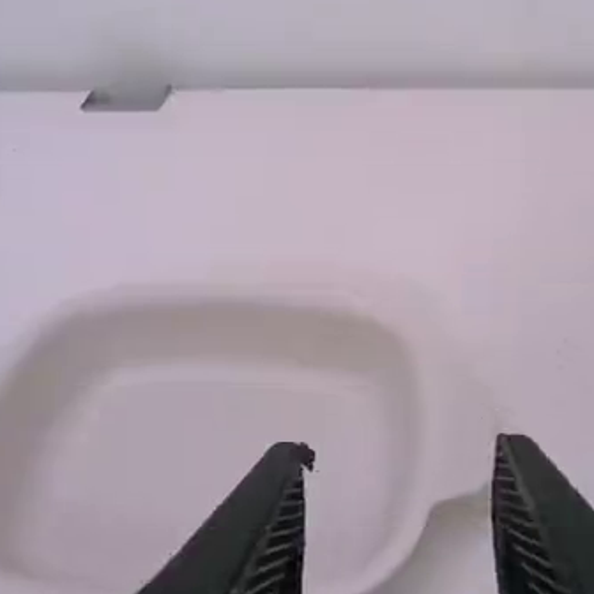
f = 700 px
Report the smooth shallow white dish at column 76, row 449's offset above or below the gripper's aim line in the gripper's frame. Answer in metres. For the arm to point straight at the smooth shallow white dish at column 76, row 449, its up/down shift in the gripper's frame is 0.156 m down.
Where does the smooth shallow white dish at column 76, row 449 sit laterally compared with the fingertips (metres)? 0.148 m to the left to line up with the smooth shallow white dish at column 76, row 449.
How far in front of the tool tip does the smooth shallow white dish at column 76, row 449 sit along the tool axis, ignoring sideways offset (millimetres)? 166 mm ahead.
